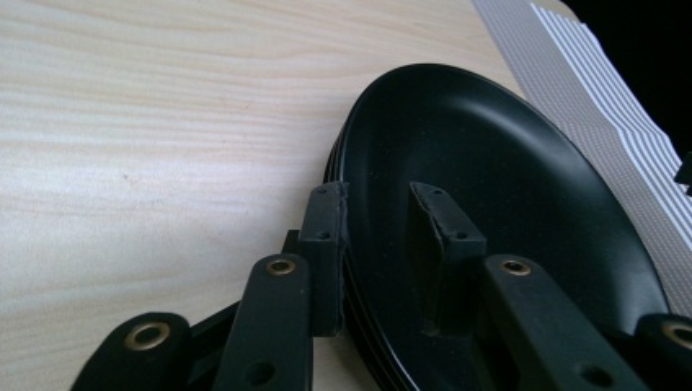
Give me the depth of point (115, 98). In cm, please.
About 16.3 cm
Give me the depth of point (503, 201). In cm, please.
About 22.3 cm
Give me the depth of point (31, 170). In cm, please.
About 13.6 cm
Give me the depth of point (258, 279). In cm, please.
About 6.8 cm
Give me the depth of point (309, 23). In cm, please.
About 25.3 cm
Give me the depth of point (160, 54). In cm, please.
About 18.5 cm
